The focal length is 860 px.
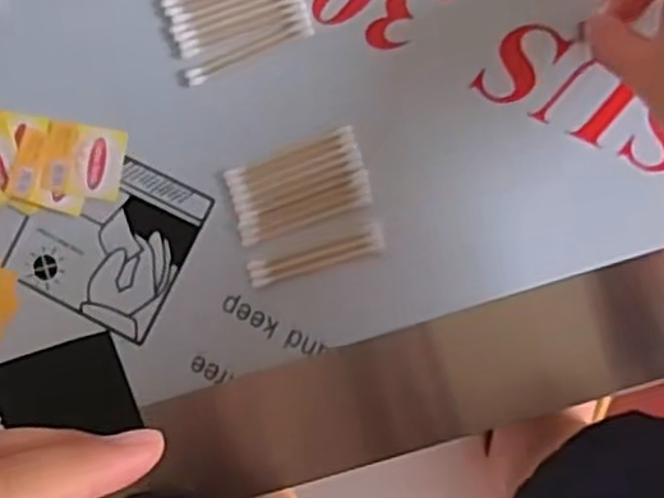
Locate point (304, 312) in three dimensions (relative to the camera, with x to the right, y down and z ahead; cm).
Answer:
(-1.7, 3.4, 45.7)

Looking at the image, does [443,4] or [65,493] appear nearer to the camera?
[65,493]

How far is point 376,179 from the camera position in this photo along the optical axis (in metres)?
0.459

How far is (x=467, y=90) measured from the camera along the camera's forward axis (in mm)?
464

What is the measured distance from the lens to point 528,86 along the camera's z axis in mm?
464

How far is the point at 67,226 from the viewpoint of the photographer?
460 millimetres

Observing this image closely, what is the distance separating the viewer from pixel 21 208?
458 millimetres

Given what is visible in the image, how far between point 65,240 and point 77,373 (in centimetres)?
7.4

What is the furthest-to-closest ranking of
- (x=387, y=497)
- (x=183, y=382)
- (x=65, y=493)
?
(x=387, y=497) → (x=183, y=382) → (x=65, y=493)

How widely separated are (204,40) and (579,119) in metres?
0.199

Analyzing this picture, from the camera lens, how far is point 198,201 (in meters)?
0.460

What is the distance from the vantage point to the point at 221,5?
1.529ft

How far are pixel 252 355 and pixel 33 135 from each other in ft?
0.563

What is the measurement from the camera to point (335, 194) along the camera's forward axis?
1.501ft

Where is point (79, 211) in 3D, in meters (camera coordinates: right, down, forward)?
(-0.141, -0.021, 0.460)

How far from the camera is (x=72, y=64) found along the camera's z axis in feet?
1.548

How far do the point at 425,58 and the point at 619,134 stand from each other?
10.4 cm

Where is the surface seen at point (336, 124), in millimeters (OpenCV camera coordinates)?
(0, -65, 459)

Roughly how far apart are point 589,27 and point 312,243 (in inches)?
6.89

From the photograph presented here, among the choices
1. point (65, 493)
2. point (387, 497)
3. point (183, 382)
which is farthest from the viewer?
point (387, 497)

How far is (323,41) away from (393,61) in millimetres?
39

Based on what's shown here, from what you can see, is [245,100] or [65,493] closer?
[65,493]

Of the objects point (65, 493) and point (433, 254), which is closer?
point (65, 493)
